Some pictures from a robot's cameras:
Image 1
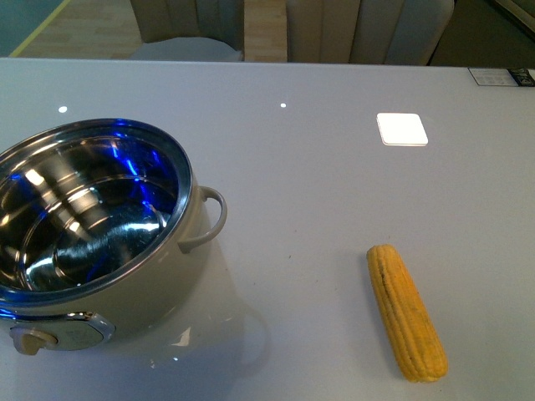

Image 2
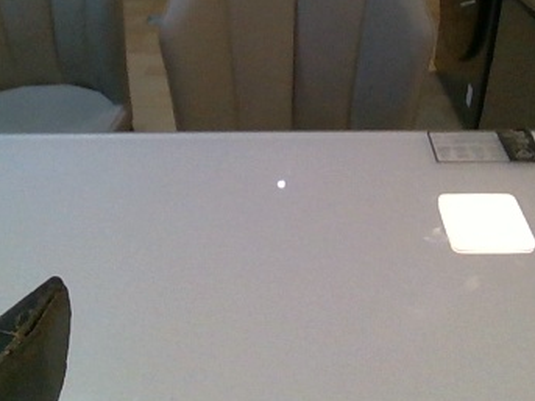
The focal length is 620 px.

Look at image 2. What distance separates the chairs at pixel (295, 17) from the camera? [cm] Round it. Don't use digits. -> One hundred centimetres
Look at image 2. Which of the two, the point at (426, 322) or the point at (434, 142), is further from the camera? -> The point at (434, 142)
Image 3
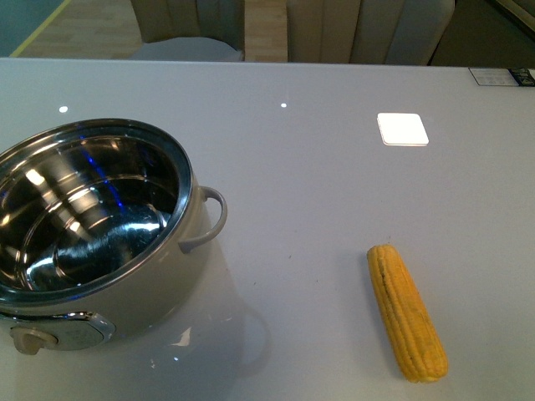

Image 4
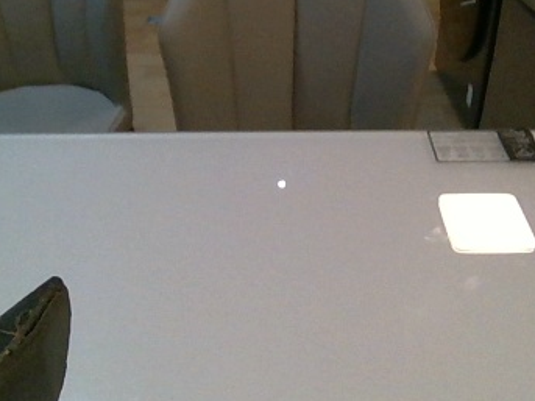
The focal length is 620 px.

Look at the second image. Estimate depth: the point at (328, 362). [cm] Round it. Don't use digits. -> Fifty-three centimetres
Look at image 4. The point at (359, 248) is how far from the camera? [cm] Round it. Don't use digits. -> Sixty-five centimetres
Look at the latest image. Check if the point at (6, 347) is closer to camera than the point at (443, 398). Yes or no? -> Yes
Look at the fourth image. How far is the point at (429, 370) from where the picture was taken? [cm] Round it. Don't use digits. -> Fifty-two centimetres
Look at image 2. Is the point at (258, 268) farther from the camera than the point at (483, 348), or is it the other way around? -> The point at (258, 268)
